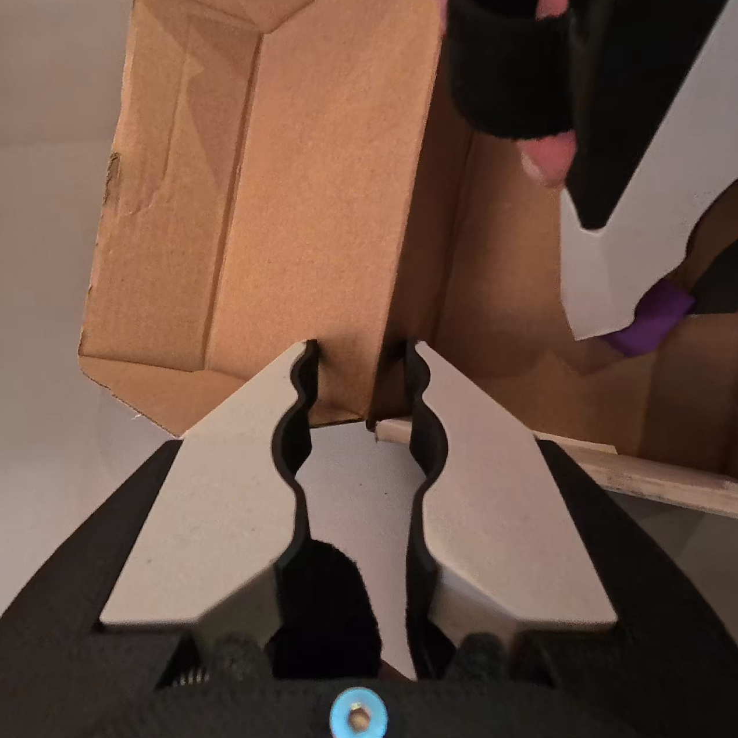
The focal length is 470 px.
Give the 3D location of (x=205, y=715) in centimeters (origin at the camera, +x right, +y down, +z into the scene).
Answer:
(-1.7, 3.7, 4.7)

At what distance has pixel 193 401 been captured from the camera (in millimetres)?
160

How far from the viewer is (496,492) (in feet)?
0.265

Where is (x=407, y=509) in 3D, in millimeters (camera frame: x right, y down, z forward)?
(15, 55, 178)

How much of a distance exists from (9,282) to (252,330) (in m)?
0.156

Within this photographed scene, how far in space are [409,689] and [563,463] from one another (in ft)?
0.172

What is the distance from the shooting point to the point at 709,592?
0.489ft

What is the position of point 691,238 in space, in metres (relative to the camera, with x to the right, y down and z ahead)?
(0.062, -0.025, 0.093)

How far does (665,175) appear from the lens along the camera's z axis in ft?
0.257

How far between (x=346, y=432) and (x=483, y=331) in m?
0.066

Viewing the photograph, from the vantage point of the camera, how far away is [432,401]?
105mm

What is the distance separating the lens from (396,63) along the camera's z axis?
144 millimetres

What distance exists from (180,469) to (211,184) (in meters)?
0.152

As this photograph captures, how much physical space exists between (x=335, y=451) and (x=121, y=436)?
0.350 ft

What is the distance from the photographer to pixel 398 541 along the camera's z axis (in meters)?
0.178

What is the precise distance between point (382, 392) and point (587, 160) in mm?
80

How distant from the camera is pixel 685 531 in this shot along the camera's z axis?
0.152 metres

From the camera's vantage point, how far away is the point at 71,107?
0.239 meters
